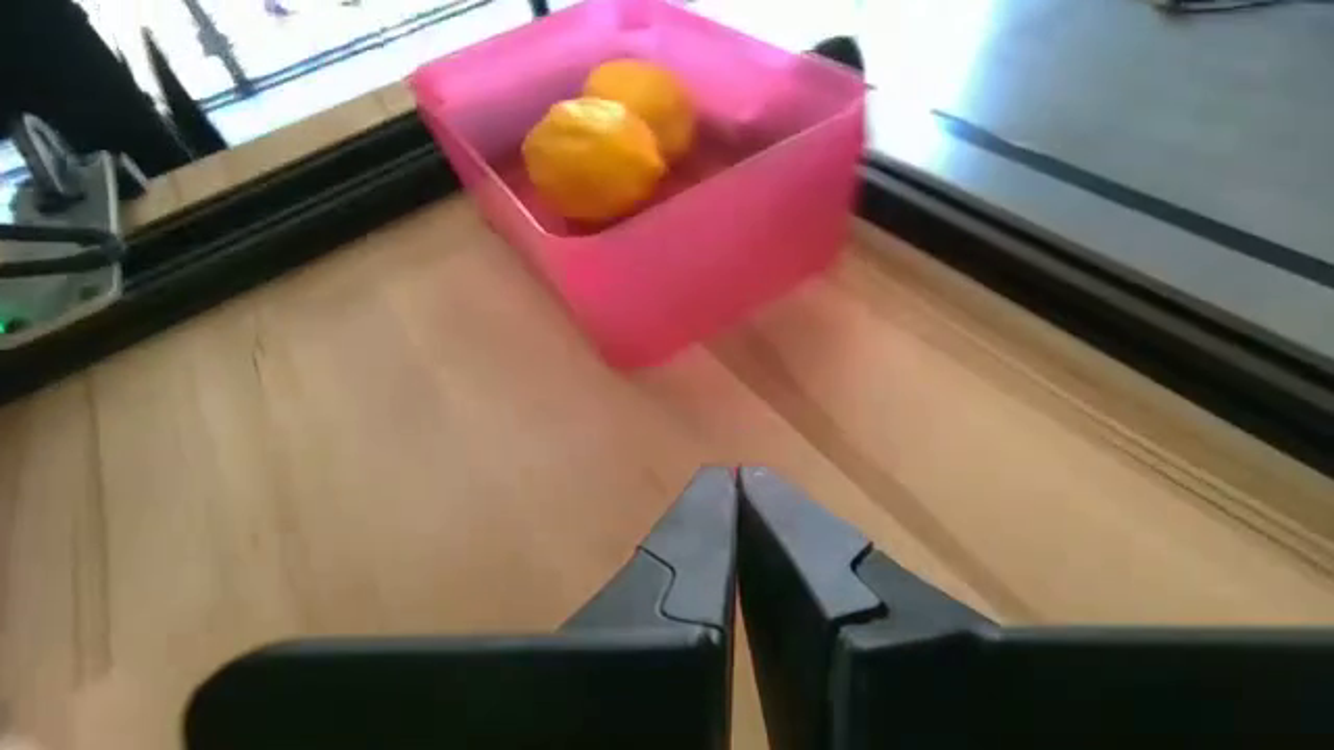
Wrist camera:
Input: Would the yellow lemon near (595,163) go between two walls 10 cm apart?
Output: yes
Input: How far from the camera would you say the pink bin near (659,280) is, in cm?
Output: That's 22.2 cm.
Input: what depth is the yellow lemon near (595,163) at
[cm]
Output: 28.5 cm from the camera.
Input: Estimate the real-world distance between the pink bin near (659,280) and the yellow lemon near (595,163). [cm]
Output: Estimated: 9.1 cm.
